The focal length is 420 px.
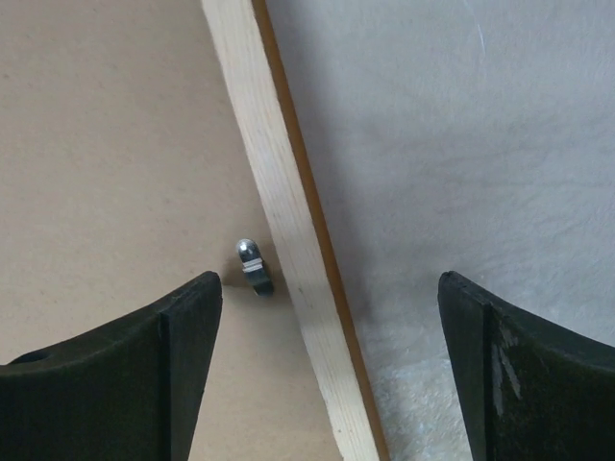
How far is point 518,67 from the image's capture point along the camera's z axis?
5.16 inches

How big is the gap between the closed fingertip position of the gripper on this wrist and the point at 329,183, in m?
0.035

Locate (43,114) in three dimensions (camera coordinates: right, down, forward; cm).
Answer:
(-10.0, -4.4, 16.4)

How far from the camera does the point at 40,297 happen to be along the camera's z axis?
184mm

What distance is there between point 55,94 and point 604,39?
0.191 metres

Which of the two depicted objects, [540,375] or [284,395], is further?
[284,395]

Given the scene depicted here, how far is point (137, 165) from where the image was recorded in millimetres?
163

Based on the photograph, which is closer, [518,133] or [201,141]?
[518,133]

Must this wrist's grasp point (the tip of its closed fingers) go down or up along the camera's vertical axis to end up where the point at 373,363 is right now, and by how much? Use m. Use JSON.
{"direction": "down", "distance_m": 0.036}

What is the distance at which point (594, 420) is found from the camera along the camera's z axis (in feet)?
0.190

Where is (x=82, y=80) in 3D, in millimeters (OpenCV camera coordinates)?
(-82, -55, 158)

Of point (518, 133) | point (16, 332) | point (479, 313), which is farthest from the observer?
point (16, 332)

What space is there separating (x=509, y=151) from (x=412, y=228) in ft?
0.138

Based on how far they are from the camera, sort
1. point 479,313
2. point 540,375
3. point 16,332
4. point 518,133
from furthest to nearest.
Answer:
point 16,332, point 518,133, point 479,313, point 540,375

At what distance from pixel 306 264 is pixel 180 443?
0.063 m

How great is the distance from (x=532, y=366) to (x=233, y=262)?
114 millimetres

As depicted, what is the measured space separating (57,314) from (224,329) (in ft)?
0.248

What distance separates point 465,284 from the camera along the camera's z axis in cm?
12.5

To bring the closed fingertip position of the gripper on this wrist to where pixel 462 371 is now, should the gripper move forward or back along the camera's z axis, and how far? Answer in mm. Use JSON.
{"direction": "back", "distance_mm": 29}

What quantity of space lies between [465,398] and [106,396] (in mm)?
94

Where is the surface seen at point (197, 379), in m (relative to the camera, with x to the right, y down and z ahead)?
(-0.032, 0.044, 0.123)

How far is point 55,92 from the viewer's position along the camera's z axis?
0.161 m

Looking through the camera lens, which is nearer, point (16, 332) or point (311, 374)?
point (311, 374)

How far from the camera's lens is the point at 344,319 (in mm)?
151

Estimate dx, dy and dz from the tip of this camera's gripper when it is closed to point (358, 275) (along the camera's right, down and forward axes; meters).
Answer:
(0.011, -0.001, 0.009)

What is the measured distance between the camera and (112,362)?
78mm

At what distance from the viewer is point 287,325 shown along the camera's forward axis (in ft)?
0.546
